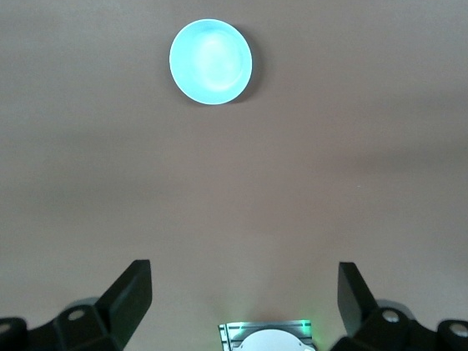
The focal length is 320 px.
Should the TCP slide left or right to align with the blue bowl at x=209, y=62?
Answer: left
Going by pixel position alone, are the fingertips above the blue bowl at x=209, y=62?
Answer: no
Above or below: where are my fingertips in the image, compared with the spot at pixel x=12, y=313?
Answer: above
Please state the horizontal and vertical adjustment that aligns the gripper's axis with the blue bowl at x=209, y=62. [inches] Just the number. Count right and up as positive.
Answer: [-3.1, 6.3]
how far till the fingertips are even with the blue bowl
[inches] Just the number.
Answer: 14.2
